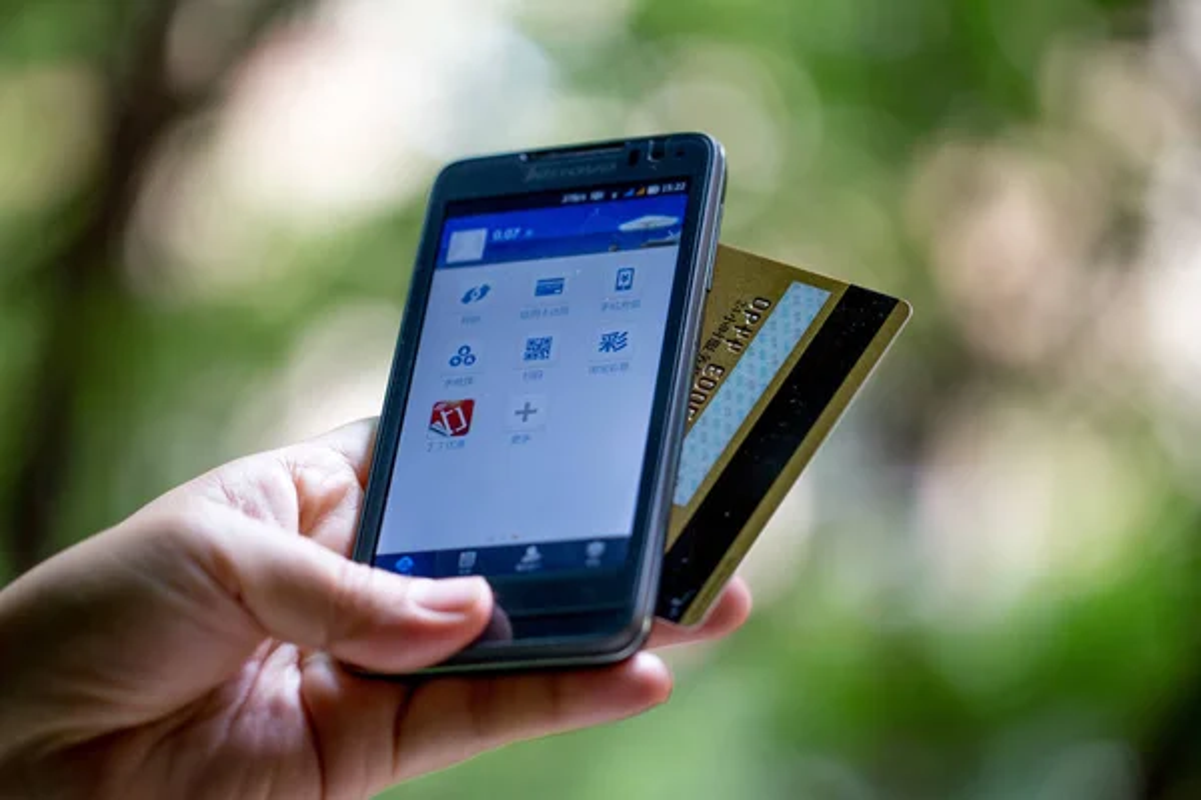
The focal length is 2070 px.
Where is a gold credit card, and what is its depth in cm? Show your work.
Pixel: (763, 411)
Edge pixels: (671, 619), (819, 279)
Size in the image = √((819 - 671)² + (619 - 279)²) = 371 px
Physical size ≈ 8.3 cm
Distance = focal length × physical size / size in the image = 2070 × 8.3 / 371 = 46.3 cm
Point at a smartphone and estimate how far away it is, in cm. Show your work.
Pixel: (547, 391)
Edge pixels: (495, 667), (595, 147)
Size in the image = √((595 - 495)² + (667 - 147)²) = 530 px
Physical size ≈ 11.9 cm
Distance = focal length × physical size / size in the image = 2070 × 11.9 / 530 = 46.5 cm
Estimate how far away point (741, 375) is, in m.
0.471
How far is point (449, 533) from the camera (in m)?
0.452
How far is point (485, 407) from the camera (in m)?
0.466
